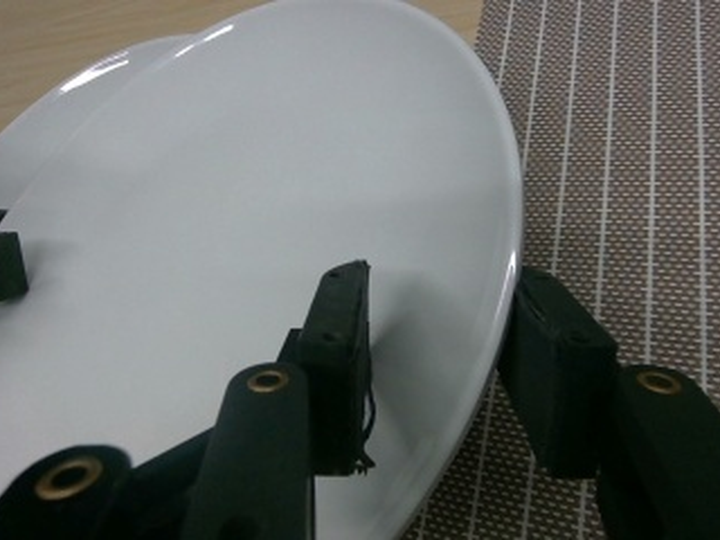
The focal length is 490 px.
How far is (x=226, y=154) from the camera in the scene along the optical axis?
0.563ft

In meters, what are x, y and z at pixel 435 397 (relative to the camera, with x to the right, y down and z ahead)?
(0.014, 0.023, 0.087)

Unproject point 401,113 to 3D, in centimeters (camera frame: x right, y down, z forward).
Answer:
(1.1, -4.0, 12.6)

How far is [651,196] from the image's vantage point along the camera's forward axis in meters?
0.14

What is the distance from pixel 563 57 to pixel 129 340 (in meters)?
0.18

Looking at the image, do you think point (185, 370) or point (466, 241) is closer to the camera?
point (466, 241)

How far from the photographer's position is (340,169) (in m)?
0.14

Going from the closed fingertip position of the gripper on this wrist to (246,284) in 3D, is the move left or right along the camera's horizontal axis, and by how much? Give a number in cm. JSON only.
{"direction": "left", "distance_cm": 4.9}

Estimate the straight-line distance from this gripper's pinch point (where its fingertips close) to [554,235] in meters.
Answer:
0.06

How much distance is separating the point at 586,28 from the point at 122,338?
193 mm

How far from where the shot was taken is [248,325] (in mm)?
132

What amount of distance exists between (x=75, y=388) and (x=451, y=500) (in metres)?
0.12

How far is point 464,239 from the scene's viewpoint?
0.10 m

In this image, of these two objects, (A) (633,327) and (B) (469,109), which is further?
(A) (633,327)

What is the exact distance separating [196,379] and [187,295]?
0.101ft

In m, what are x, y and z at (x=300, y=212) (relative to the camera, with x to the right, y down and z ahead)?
(-0.017, -0.016, 0.142)

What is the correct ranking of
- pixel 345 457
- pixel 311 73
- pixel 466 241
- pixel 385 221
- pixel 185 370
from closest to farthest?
pixel 345 457 → pixel 466 241 → pixel 385 221 → pixel 185 370 → pixel 311 73

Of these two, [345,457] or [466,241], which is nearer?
[345,457]

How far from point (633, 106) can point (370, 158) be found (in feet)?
0.30

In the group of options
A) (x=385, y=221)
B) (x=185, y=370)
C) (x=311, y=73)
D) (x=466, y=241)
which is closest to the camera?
(x=466, y=241)

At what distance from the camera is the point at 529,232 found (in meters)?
0.15

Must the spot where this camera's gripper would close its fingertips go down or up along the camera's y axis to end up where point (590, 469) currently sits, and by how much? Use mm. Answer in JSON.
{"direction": "down", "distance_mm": 24}

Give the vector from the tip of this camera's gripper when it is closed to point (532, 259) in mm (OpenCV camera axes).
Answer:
(36, -10, 34)

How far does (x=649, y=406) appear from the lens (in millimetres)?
61

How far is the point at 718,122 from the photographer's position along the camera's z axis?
140 mm

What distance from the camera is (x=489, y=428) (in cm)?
12.9

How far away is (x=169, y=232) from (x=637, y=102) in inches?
6.36
